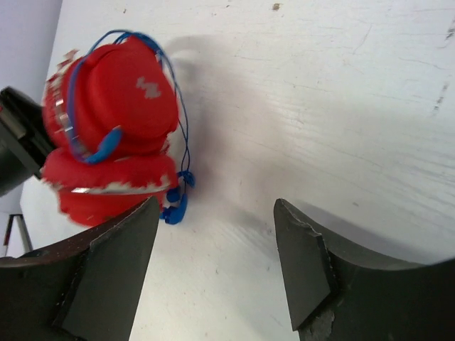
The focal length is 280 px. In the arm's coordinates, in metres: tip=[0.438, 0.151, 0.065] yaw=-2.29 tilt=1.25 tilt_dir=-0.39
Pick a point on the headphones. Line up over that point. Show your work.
Headphones: pixel (173, 214)
Where the gripper would land: (267, 211)
Offset right in the image ≈ -0.084 m
Offset up in the image ≈ 0.001 m
Image right, in the arm's axes = (cos(yaw), sin(yaw)) = (cos(-2.29), sin(-2.29)) = (-0.659, -0.752)
Image up, in the arm's axes = (-sin(yaw), cos(yaw)) = (0.752, -0.659)
Move = offset right · image right + offset up · image up = -0.084 · (-0.659, -0.752) + 0.001 · (0.752, -0.659) = (0.056, 0.063) m
Target = tip + move = (0.438, 0.151) + (0.056, 0.063) = (0.494, 0.214) m
Length of the move = √(0.056² + 0.063²) = 0.084 m
Lined up already (within 0.02 m)? 0.084 ≥ 0.02, so no
